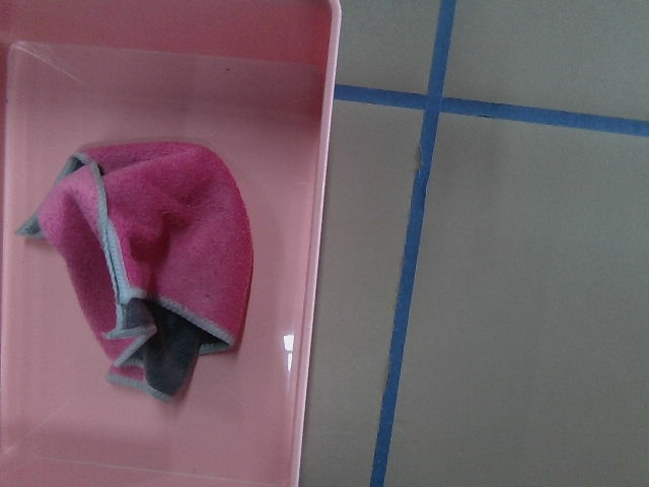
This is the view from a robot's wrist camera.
[request] the depth at pixel (145, 437)?
A: 350 millimeters B: 590 millimeters
[reply] A: 350 millimeters
[request] Pixel (220, 45) is less than 160 millimeters from camera, true?
A: Yes B: No
[reply] B: No
[request] So how far away from us is pixel (529, 273) in this picture?
A: 196 millimeters B: 558 millimeters C: 943 millimeters D: 331 millimeters
[reply] D: 331 millimeters
[request] please estimate depth for pixel (605, 73)
A: 95 millimeters B: 173 millimeters C: 316 millimeters D: 52 millimeters
[reply] C: 316 millimeters
[request] Guess how far pixel (178, 443) is from the lens.
A: 79 millimeters B: 350 millimeters C: 213 millimeters D: 130 millimeters
[reply] B: 350 millimeters
[request] what depth is pixel (344, 153) at
A: 327 millimeters B: 1083 millimeters C: 179 millimeters D: 595 millimeters
[reply] A: 327 millimeters
